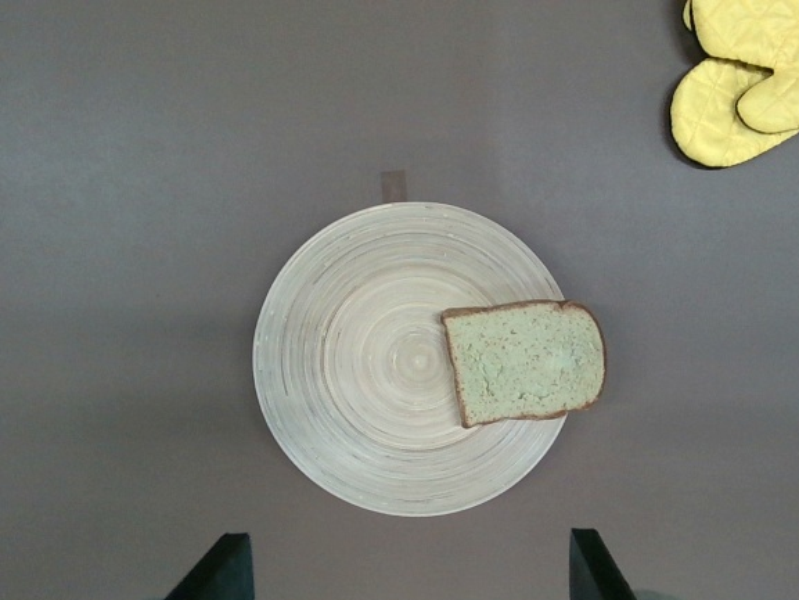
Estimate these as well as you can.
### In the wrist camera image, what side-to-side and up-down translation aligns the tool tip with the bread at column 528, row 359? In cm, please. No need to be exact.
right 8cm and up 1cm

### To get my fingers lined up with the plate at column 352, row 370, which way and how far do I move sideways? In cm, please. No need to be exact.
left 8cm

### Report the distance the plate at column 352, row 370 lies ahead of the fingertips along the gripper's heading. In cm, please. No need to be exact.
~37cm

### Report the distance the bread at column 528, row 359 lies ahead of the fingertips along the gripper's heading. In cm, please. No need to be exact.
~33cm

